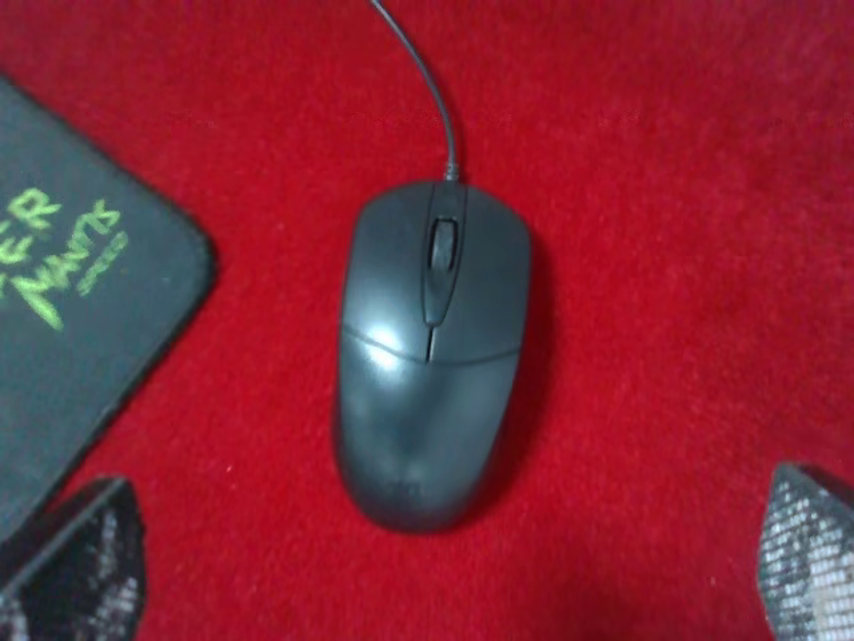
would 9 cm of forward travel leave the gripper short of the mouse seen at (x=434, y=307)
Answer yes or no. Yes
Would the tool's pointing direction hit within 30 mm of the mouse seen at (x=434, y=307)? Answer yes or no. Yes
